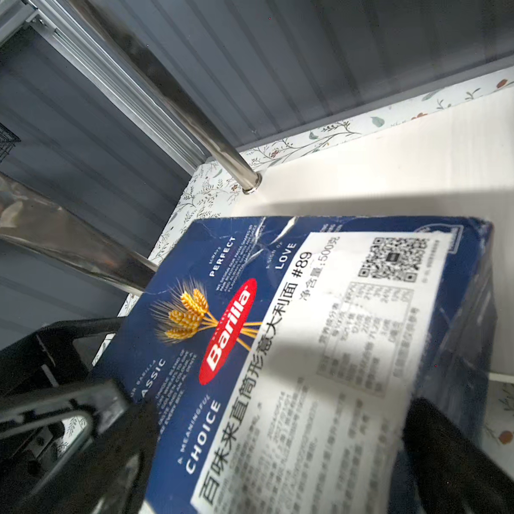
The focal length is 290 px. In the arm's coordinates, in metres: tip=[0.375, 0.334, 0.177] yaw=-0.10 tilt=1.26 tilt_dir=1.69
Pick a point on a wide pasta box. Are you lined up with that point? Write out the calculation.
Wide pasta box: pixel (295, 324)
Where the gripper would land if it went straight down: (291, 420)
Error right in the image ≈ 0.004 m
Error up in the image ≈ 0.034 m
Image right, in the arm's axes = (cos(yaw), sin(yaw)) = (cos(-0.10), sin(-0.10)) = (0.995, -0.100)
Image up, in the arm's axes = (-sin(yaw), cos(yaw)) = (0.100, 0.995)
Move = error right · image right + error up · image up = 0.004 · (0.995, -0.100) + 0.034 · (0.100, 0.995) = (0.007, 0.033) m
Target = tip + move = (0.375, 0.334) + (0.007, 0.033) = (0.382, 0.367) m
Distance to move = √(0.007² + 0.033²) = 0.034 m
Lined up (within 0.02 m)? 0.034 ≥ 0.02, so no
